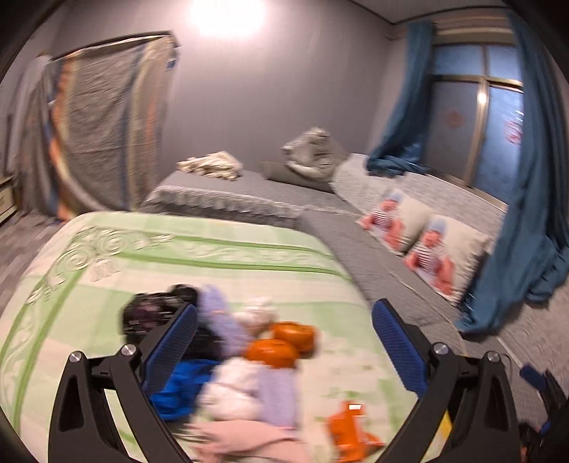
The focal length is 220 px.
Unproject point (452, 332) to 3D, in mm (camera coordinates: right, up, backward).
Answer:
(603, -324, -565)

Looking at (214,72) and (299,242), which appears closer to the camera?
(299,242)

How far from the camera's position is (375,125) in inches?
85.65

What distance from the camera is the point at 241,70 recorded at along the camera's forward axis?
1618 millimetres

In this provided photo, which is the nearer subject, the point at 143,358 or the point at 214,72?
the point at 143,358

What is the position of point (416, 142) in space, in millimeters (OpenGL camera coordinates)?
(1206, 908, -1589)

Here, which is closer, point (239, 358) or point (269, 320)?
point (239, 358)

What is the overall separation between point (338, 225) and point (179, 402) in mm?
1169

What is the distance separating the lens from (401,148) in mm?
1618

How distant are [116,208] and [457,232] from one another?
2381 millimetres

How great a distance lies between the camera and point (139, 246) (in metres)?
0.388

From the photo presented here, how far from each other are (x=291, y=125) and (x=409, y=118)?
117.7cm

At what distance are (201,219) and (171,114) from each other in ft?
6.027

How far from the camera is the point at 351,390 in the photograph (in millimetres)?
232

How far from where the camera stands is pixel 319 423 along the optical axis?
0.186 metres

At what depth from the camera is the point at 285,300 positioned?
14.72 inches

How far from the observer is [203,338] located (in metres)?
0.217

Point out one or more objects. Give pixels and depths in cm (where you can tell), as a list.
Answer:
- green tablecloth (213, 256): 43.8 cm
- blue curtain (526, 214)
- pillows (434, 249): 90.4 cm
